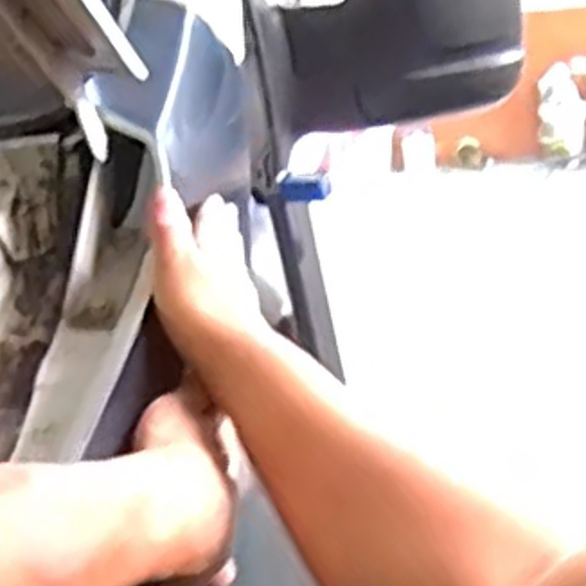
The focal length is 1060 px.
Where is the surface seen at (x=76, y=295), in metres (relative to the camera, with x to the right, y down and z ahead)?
(-0.140, 0.001, 0.692)

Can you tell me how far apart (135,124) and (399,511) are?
34.6 cm

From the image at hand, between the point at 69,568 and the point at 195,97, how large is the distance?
0.439 metres

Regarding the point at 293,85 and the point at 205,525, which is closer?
the point at 205,525

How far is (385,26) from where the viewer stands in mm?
1017

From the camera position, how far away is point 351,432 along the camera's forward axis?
52.2cm

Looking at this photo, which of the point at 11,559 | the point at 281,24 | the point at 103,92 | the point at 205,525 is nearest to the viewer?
the point at 11,559

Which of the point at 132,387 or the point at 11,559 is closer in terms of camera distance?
the point at 11,559

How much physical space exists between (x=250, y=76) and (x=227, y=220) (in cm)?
31.0

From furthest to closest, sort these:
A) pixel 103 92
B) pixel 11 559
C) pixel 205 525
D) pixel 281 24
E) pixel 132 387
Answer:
pixel 281 24
pixel 103 92
pixel 132 387
pixel 205 525
pixel 11 559

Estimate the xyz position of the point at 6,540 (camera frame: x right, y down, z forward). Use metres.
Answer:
(-0.098, 0.084, 0.372)

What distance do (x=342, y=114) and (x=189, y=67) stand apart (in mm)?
299

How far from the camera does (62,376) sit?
642mm

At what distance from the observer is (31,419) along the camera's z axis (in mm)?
624

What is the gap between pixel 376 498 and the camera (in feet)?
1.640

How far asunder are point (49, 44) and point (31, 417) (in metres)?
0.225

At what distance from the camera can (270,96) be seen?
1.031 meters

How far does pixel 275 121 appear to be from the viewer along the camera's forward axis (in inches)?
40.92

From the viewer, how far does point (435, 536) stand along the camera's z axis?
1.541 ft

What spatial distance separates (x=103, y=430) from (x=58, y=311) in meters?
0.148

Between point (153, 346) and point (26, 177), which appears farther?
point (26, 177)

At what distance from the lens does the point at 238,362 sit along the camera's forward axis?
574 mm

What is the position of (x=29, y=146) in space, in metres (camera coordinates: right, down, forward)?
(-0.184, -0.102, 0.736)
